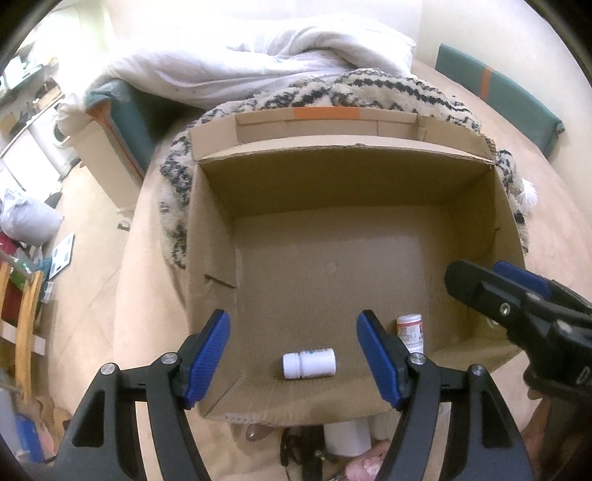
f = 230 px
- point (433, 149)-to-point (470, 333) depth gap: 40 mm
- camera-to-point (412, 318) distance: 192 mm
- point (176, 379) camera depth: 59 mm
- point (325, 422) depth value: 102 mm
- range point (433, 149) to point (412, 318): 158 mm
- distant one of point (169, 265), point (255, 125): Point (255, 125)
